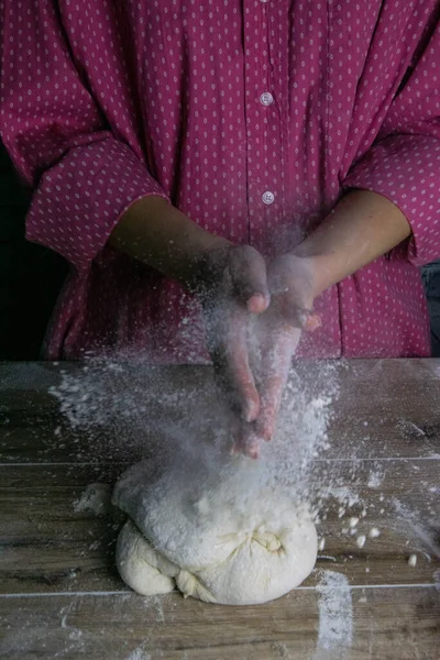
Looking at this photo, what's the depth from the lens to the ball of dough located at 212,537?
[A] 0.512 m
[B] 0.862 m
[B]
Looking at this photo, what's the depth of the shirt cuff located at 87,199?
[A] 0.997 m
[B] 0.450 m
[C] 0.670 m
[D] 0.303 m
[A]
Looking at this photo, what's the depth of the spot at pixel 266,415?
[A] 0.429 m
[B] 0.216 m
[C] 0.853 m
[C]
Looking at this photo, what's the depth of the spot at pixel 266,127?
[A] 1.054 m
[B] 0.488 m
[A]
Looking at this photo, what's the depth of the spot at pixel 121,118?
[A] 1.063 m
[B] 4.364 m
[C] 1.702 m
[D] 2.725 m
[A]
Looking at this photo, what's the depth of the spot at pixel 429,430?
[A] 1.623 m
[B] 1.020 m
[B]
